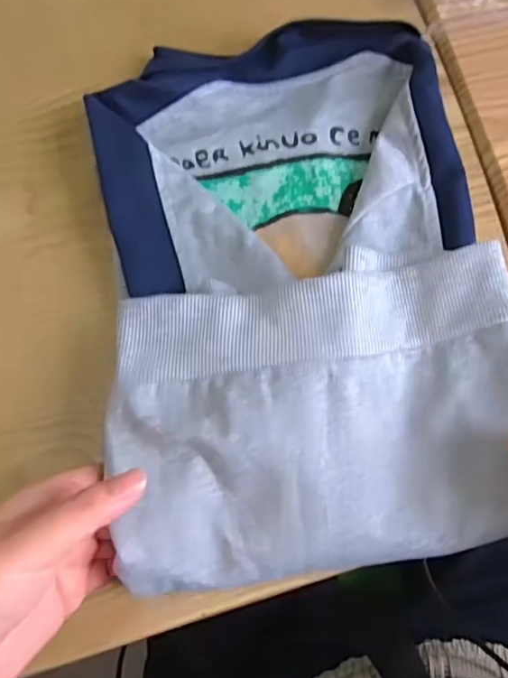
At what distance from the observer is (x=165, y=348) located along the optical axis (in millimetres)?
322

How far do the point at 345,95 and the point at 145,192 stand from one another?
0.147 meters

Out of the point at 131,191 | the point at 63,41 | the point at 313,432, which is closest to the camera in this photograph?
the point at 313,432

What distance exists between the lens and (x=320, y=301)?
1.004 ft

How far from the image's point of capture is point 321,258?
366mm

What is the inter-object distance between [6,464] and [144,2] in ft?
1.118

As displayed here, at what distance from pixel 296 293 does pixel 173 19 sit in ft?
0.874

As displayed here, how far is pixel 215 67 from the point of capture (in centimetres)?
41.5

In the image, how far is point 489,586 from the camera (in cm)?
47.4

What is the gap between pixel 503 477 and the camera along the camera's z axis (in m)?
0.290

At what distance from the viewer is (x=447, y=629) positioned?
0.416m

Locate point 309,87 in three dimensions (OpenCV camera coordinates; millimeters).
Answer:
(43, -171, 402)

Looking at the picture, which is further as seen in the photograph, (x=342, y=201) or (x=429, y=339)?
(x=342, y=201)

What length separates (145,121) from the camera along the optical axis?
409 millimetres

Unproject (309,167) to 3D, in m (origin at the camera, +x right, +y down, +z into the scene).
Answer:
(0.040, -0.110, 0.380)

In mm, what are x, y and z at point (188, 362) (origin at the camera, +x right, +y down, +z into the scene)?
(-31, 14, 317)

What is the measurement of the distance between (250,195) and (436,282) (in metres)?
0.141

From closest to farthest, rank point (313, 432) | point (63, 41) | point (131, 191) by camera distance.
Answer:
point (313, 432) < point (131, 191) < point (63, 41)

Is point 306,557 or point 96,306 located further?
point 96,306

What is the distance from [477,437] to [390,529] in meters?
0.068

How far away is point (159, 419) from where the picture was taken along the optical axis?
1.004 ft

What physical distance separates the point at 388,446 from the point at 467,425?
0.045 meters
